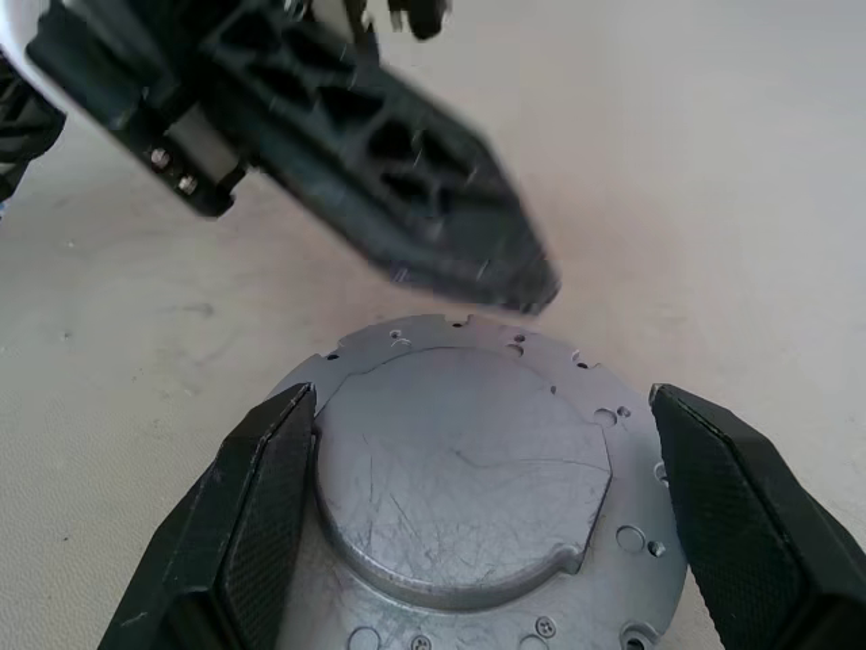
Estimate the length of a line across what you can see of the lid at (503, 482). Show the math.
Actual span ~ 6.2 cm
Edge pixels: (315, 482), (667, 482)
Span in the image = 667 - 315 = 352 px
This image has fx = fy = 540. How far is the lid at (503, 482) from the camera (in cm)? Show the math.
Depth = focal length * actual span / span in the image = 540 * 6.2 / 352 = 9.5 cm
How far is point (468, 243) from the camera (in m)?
0.09
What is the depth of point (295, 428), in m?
0.09
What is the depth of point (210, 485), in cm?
7.2
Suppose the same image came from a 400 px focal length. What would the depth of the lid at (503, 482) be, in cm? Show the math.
Depth = focal length * actual span / span in the image = 400 * 6.2 / 352 = 7.0 cm
